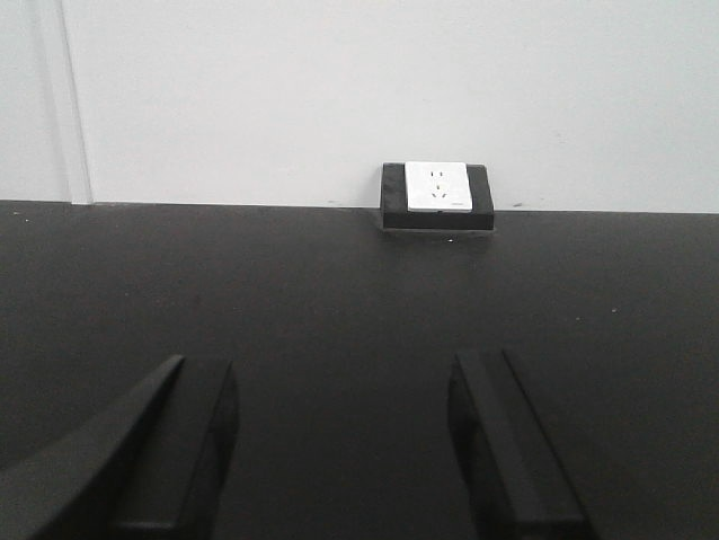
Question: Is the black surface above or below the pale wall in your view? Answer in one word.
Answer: below

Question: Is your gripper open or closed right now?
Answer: open

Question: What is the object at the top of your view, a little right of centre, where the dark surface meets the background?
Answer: a power socket

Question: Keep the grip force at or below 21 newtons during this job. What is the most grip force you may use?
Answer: 21 newtons

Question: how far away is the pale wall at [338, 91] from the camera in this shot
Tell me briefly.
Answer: 73.3 centimeters from the camera.

